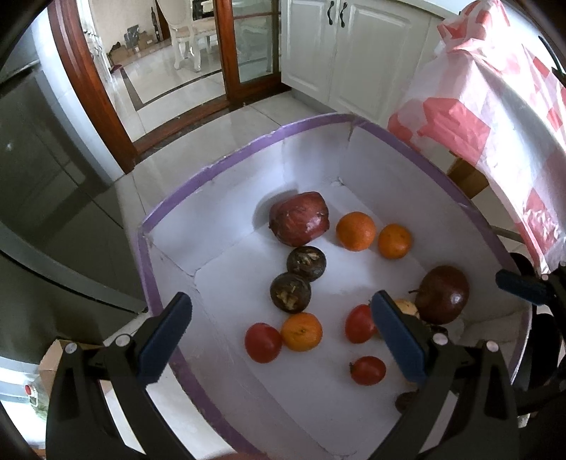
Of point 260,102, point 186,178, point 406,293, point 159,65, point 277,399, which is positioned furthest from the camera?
point 159,65

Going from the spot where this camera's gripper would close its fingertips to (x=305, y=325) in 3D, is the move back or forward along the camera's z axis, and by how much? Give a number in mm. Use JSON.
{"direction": "forward", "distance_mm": 51}

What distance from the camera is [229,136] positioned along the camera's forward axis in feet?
3.399

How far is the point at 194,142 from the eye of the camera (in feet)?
3.357

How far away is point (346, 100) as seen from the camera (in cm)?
85.2

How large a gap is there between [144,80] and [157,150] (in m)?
1.604

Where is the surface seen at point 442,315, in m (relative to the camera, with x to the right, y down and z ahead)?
(0.166, 0.086, 0.166)

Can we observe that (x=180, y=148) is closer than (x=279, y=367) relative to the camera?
No

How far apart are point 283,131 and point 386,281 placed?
0.639 feet

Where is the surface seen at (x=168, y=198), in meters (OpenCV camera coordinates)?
(-0.083, -0.025, 0.142)

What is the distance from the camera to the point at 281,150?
0.651ft

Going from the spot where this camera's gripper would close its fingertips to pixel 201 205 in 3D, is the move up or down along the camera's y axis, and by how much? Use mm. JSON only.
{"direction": "up", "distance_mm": 58}

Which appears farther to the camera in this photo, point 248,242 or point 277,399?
point 248,242

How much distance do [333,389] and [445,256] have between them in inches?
7.48

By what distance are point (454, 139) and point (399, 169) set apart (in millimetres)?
112

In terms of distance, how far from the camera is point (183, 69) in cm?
158.5

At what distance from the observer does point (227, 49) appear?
0.849 metres

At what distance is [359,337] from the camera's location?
180mm

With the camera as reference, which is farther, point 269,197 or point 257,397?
point 269,197

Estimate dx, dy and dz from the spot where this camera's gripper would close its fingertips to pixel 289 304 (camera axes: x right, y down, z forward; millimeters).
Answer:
(8, 34, 70)

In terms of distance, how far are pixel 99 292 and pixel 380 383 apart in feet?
2.001

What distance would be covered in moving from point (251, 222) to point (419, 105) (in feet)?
0.670

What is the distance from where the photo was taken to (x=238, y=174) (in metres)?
0.183

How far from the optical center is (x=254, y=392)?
150 mm

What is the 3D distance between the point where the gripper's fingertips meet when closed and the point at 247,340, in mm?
90

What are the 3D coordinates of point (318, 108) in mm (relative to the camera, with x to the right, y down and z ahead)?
(211, -714, 1095)

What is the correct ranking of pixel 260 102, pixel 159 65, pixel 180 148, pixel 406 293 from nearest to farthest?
pixel 406 293 → pixel 180 148 → pixel 260 102 → pixel 159 65
